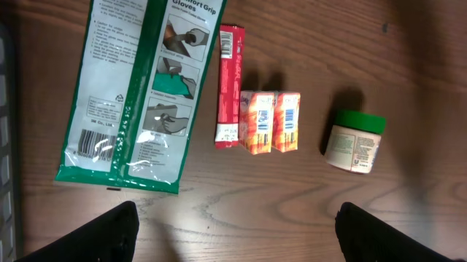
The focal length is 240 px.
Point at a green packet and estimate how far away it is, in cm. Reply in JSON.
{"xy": [149, 37], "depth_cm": 26.0}
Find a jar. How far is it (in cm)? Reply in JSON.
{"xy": [357, 131], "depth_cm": 32.2}
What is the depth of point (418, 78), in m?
0.411
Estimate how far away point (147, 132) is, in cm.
27.8
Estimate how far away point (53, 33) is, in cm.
24.6
